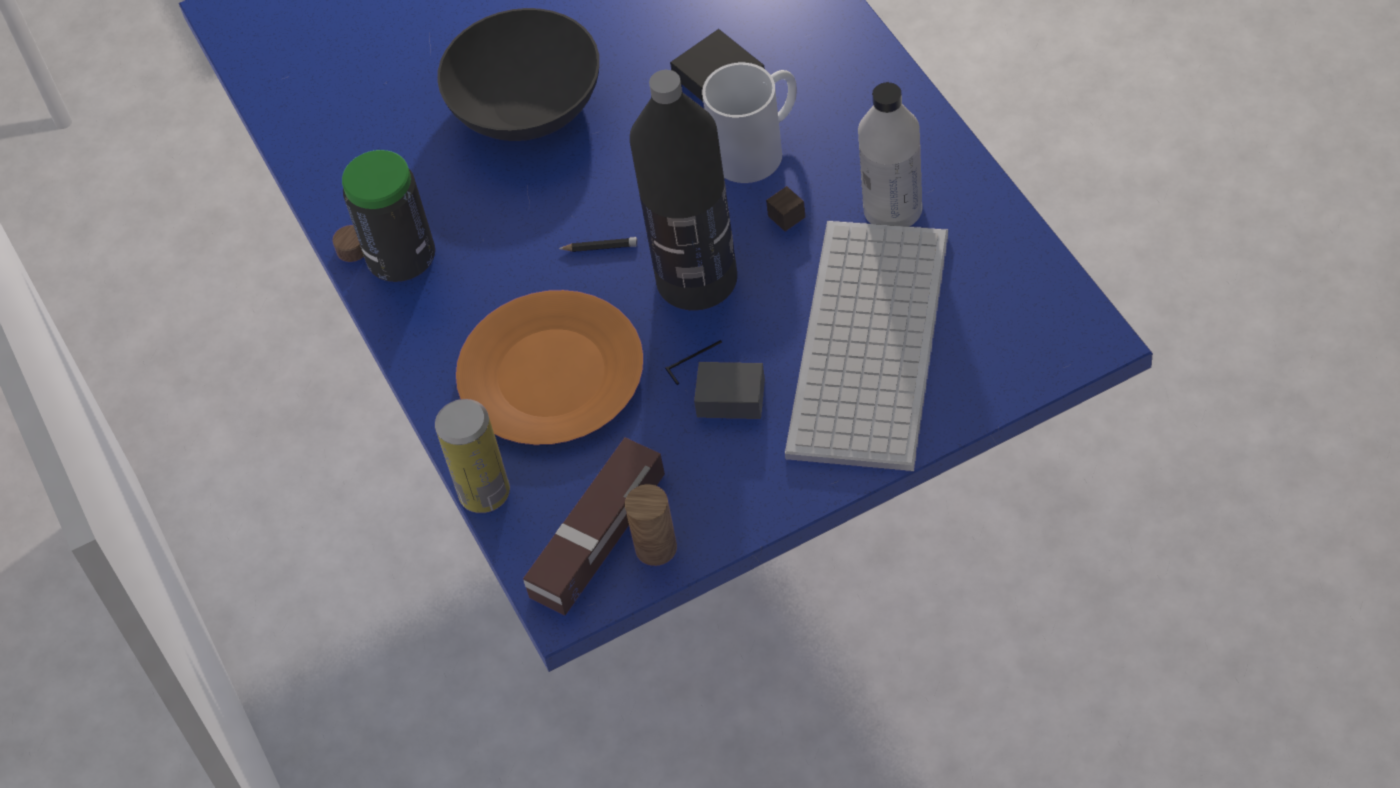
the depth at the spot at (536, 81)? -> 274 centimetres or so.
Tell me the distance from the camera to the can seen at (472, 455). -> About 233 centimetres.
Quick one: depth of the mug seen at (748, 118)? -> Somewhere near 255 centimetres.
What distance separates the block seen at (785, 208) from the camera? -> The block seen at (785, 208) sits about 257 centimetres away.
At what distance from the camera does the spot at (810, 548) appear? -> Maybe 331 centimetres.
